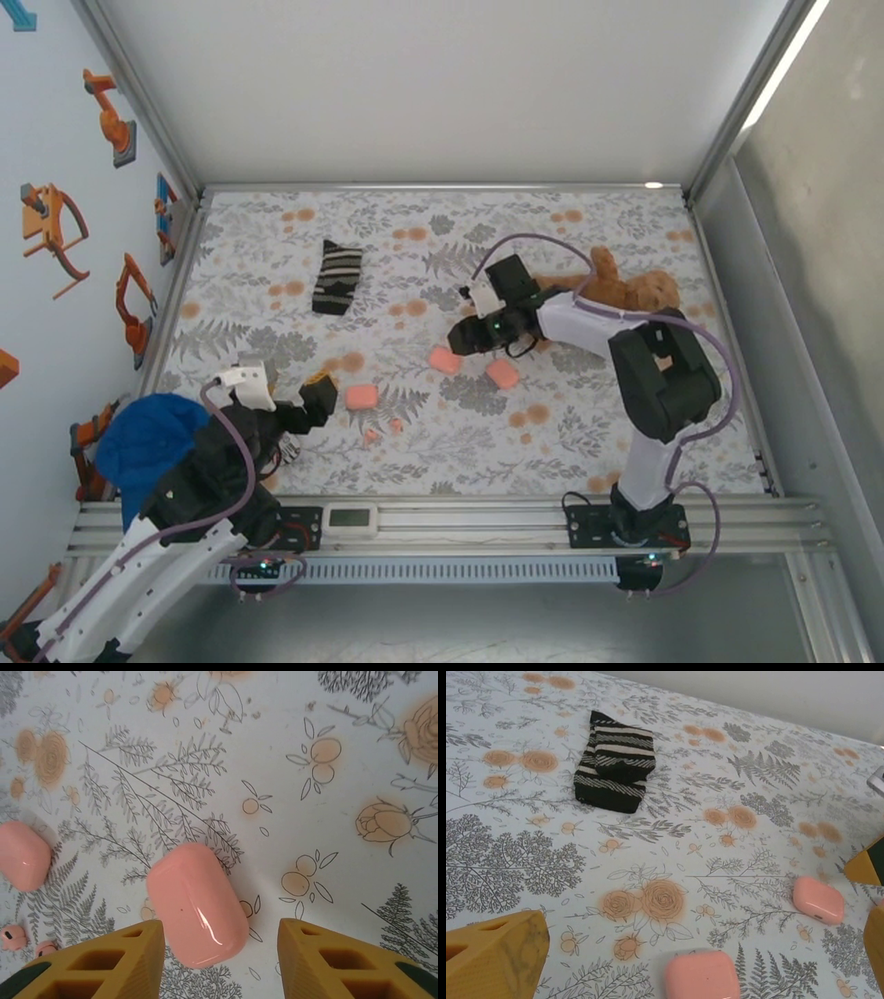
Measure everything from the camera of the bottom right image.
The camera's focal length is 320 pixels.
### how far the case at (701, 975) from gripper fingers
The fingertips are 180 millimeters from the case at (701, 975).

